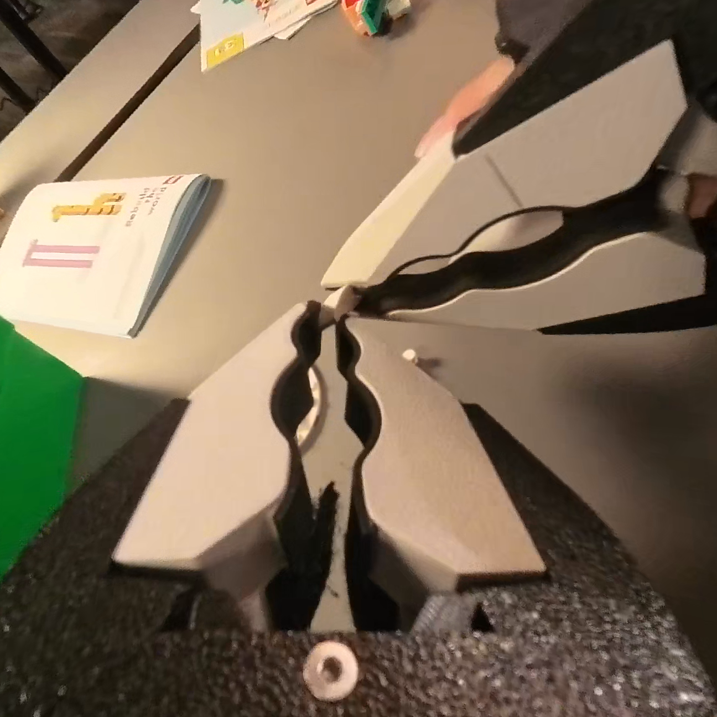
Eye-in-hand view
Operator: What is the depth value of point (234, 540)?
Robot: 6.6 centimeters.
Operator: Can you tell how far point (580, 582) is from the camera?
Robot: 6.5 centimeters.
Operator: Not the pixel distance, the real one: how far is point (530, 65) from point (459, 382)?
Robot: 12.4 centimeters.
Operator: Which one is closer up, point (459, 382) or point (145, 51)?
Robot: Point (459, 382).
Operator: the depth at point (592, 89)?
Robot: 9.0 centimeters.
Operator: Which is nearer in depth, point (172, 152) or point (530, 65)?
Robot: Point (530, 65).
